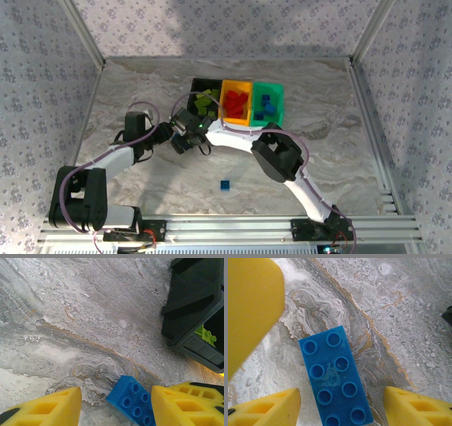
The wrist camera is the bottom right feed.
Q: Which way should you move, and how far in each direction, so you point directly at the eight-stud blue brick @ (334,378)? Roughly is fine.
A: 5 mm left, then 15 mm up.
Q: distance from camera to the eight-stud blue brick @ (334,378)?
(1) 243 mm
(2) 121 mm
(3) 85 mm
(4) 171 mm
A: (3)
